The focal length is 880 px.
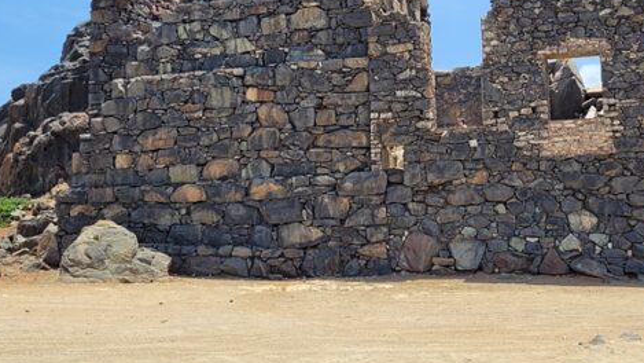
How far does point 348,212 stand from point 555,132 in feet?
11.8

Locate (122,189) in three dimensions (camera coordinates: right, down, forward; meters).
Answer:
(-3.10, 0.11, 13.75)

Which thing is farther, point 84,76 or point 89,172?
point 84,76

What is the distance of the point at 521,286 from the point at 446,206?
1.88m

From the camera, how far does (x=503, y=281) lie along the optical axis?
1155cm

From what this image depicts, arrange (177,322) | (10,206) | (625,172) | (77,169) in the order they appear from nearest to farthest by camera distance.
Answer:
(177,322) < (625,172) < (77,169) < (10,206)

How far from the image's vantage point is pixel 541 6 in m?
13.7

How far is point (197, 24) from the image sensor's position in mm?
13814

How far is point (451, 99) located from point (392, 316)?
11.1m

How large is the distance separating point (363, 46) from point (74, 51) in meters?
12.6

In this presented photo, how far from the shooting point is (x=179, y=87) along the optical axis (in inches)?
535

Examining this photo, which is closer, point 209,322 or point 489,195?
point 209,322

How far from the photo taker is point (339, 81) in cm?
1289

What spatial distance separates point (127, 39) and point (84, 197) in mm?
5285

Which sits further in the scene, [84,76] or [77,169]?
[84,76]

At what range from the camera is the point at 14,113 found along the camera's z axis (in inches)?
901

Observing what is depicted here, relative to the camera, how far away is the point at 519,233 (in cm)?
1219

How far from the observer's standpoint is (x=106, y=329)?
798 cm

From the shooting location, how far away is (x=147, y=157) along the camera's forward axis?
13.7 meters

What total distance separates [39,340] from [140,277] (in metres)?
4.59

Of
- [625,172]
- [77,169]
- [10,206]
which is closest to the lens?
[625,172]

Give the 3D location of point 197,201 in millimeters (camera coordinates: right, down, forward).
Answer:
(-1883, 295, 13291)

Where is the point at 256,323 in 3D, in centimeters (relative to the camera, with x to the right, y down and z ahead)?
(-61, 132, 826)
